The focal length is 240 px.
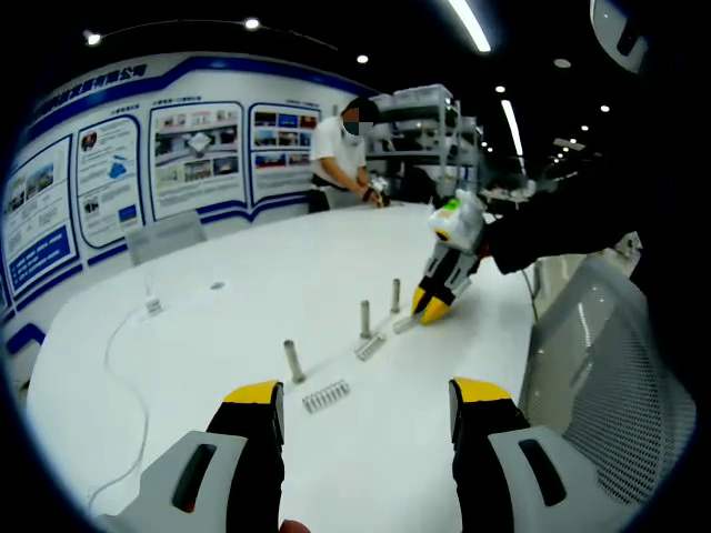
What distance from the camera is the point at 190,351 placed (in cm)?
27.6

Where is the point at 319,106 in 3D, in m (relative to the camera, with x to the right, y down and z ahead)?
(-0.524, -2.027, 2.320)

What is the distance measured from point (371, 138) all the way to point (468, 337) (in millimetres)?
2996

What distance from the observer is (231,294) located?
0.445 m

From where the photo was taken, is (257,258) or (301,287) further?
(257,258)

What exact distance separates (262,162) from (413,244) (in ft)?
6.744

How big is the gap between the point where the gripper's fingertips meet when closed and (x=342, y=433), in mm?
124

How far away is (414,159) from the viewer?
2597 millimetres

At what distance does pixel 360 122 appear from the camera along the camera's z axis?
1.275 m

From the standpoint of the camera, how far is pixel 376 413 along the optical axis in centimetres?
21.1

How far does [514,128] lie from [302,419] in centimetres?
498.9

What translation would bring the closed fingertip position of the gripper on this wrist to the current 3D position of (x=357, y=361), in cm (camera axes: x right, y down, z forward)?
(-1.0, 5.5, 16.9)

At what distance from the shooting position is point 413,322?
35.9cm

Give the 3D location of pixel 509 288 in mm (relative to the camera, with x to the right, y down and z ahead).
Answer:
(326, 35, 451)

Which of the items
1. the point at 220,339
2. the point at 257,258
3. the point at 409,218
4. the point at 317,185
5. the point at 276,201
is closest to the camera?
the point at 220,339

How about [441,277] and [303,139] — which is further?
[303,139]

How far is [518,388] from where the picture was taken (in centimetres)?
21.5

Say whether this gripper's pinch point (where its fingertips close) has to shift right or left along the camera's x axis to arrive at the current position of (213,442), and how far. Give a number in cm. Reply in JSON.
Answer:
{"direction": "left", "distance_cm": 5.0}

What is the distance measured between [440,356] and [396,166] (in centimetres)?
298.5

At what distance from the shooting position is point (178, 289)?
46.5 cm

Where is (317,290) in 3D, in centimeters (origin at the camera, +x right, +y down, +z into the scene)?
(-9.0, 3.6, 46.4)

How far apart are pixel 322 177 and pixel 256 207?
107.4 centimetres

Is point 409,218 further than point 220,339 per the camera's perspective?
Yes

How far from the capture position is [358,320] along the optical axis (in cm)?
36.9

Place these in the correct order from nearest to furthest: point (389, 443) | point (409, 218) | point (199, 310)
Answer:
point (389, 443) → point (199, 310) → point (409, 218)

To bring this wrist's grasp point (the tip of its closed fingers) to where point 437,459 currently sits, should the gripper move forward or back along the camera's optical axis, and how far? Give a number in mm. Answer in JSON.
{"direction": "forward", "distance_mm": 40}

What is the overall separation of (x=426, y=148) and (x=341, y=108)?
1.253 m
